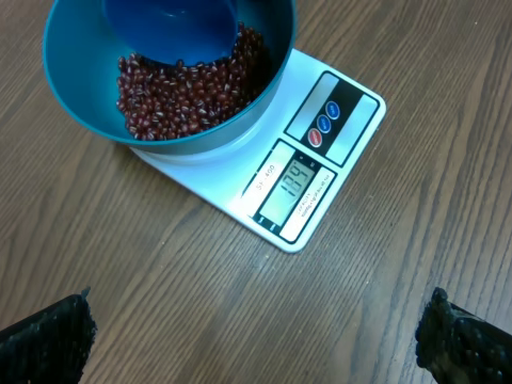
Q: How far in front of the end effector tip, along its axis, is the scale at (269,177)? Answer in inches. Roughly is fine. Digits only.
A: 7
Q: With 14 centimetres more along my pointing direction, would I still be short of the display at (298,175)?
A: Yes.
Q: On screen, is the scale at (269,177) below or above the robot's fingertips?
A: Above.
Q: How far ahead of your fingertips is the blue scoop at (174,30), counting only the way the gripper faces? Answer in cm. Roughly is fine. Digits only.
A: 21
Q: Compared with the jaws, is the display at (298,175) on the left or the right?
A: right
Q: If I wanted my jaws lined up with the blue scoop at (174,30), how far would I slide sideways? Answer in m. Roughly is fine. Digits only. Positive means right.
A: -0.06
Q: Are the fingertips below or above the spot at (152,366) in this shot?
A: Above.
